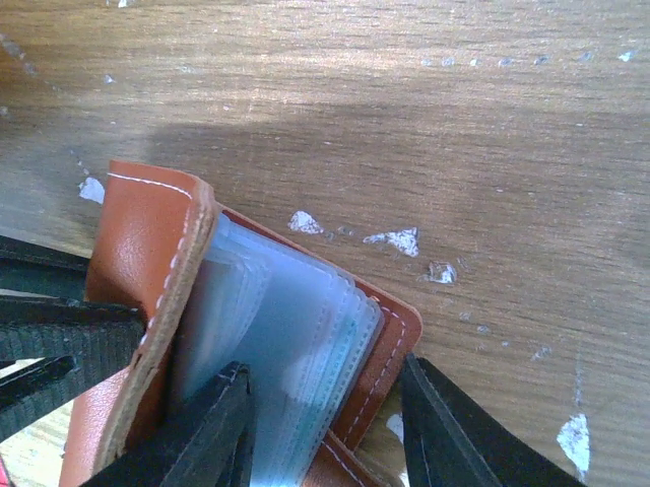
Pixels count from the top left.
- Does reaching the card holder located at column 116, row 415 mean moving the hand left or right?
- left
